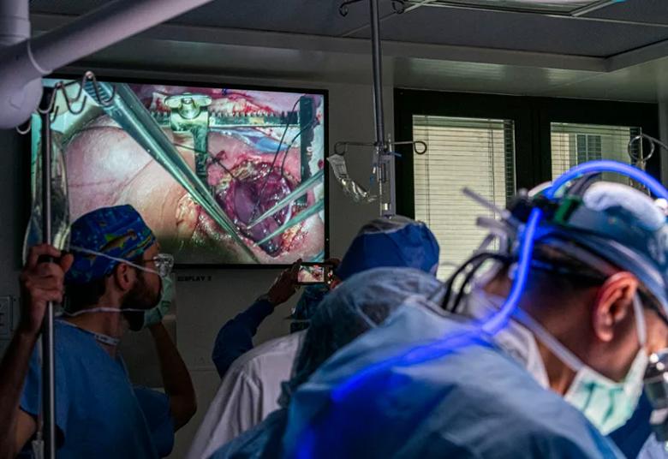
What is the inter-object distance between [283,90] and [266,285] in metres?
0.84

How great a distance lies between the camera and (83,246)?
2533 millimetres

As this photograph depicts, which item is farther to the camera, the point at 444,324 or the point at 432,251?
the point at 432,251

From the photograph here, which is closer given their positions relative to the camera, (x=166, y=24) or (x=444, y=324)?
(x=444, y=324)

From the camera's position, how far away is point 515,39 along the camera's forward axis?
4059 mm

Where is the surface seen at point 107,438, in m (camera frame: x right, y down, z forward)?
(-0.50, 0.46, 2.30)

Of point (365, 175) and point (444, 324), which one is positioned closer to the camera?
point (444, 324)

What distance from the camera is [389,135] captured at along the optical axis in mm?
3355

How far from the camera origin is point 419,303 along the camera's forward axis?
112 centimetres

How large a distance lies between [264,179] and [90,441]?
220 cm

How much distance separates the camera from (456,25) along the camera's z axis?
3797mm

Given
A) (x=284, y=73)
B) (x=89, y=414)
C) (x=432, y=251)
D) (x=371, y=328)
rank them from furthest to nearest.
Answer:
(x=284, y=73)
(x=432, y=251)
(x=89, y=414)
(x=371, y=328)

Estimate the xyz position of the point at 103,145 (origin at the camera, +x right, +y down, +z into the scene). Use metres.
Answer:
(-0.92, -0.34, 4.11)

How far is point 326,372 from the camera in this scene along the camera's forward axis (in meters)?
1.02

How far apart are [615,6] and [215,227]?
1.81m

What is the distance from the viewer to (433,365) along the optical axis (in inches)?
38.0

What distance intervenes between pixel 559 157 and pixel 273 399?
3110mm

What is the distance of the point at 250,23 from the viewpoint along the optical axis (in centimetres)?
377

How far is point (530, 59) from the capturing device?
170 inches

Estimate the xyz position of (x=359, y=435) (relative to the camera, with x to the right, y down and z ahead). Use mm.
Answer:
(24, 194, 974)

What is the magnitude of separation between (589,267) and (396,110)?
12.3ft

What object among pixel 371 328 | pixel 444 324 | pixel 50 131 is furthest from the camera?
pixel 50 131

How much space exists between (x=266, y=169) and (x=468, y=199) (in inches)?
42.6
